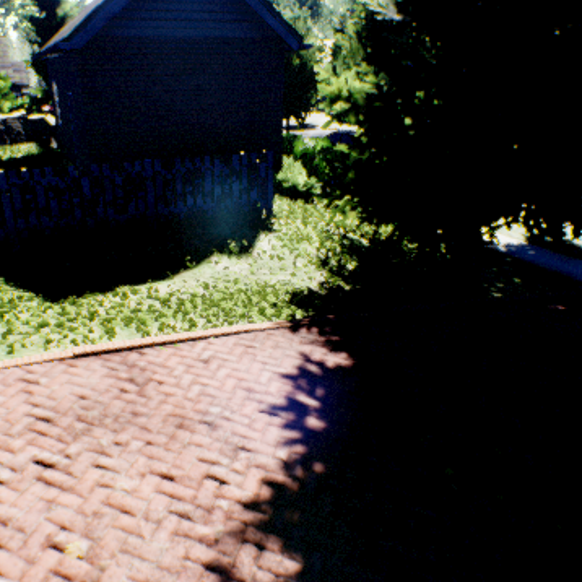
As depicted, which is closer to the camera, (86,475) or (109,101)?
(86,475)

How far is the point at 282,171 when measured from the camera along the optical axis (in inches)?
581

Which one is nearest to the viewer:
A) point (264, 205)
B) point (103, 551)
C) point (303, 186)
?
point (103, 551)

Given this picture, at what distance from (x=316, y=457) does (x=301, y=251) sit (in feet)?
20.3

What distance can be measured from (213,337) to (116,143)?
7.47 metres

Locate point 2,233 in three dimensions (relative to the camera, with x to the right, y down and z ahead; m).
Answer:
(-5.35, -1.07, 9.15)

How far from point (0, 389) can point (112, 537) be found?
2544 millimetres

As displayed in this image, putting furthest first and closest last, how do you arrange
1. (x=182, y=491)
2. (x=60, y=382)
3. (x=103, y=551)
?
(x=60, y=382)
(x=182, y=491)
(x=103, y=551)

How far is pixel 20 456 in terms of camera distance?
4.48 metres

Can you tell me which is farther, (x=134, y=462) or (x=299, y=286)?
(x=299, y=286)

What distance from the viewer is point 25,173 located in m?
8.99

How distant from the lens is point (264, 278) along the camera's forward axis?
9.76 metres

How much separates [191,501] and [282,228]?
7756mm

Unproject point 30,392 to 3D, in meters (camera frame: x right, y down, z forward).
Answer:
(-2.85, 1.10, 5.40)

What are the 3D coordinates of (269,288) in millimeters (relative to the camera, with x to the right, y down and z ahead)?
(-440, -47, 9359)

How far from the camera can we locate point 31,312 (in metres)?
7.30

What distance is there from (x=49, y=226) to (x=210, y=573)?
7816 mm

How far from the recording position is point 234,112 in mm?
13500

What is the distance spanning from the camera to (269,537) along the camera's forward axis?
4010mm

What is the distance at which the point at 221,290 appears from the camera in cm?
892

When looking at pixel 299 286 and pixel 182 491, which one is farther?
pixel 299 286

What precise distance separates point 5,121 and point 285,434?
74.6 ft

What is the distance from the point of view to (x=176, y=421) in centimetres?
523
